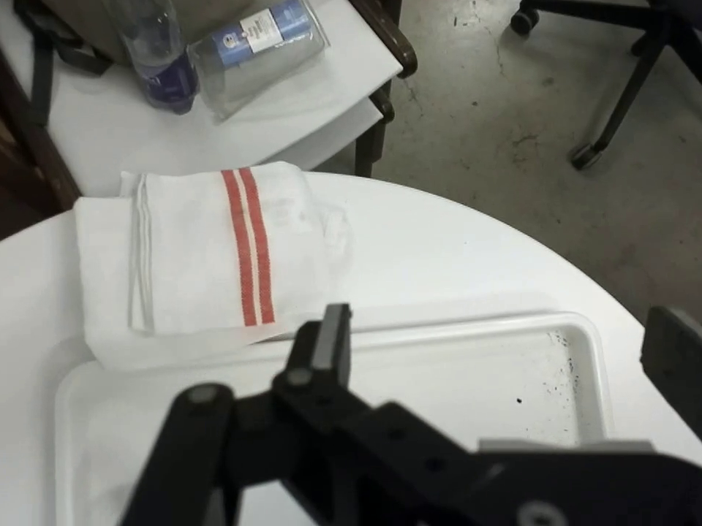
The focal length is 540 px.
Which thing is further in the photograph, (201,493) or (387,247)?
(387,247)

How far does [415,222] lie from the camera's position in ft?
1.669

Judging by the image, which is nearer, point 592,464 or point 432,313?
point 592,464

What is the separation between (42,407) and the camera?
0.443m

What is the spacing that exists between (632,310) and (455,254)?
1051 mm

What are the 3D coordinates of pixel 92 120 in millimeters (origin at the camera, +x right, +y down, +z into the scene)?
(-325, -180, 707)

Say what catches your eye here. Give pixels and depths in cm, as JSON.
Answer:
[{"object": "folded towel", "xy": [195, 248], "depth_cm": 43.9}]

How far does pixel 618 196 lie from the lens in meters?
1.408

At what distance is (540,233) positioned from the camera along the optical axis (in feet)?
4.502

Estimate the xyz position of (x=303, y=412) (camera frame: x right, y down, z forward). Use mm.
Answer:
(-9, 29, 105)

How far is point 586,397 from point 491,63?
1.232 metres

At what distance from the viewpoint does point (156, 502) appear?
8.3 centimetres

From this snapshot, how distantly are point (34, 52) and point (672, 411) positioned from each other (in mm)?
818

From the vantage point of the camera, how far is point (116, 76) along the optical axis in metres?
0.726

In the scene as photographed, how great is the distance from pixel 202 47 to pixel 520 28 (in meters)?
1.117

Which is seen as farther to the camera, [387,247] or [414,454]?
[387,247]

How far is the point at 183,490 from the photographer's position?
0.085 m

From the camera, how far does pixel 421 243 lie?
0.505m
